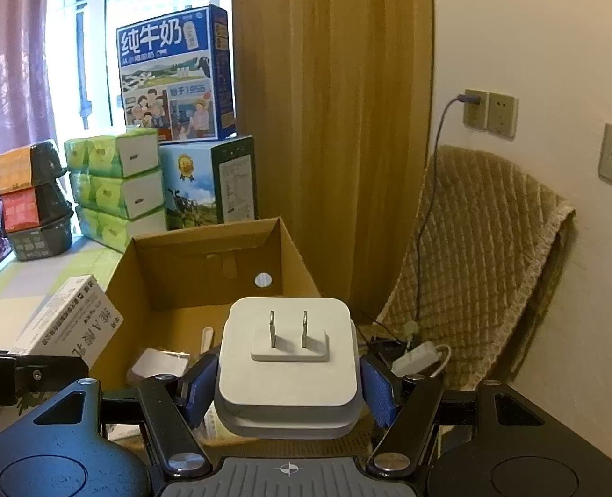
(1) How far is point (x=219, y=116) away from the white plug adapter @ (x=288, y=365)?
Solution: Best guess: 24.2 inches.
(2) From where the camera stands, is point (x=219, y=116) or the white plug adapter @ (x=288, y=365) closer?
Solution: The white plug adapter @ (x=288, y=365) is closest.
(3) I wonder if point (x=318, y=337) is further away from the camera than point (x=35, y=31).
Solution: No.
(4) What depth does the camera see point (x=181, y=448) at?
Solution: Approximately 2.2 inches.
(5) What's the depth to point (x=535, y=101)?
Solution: Close to 20.1 inches.
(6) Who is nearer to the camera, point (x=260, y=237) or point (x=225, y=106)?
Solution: That would be point (x=260, y=237).
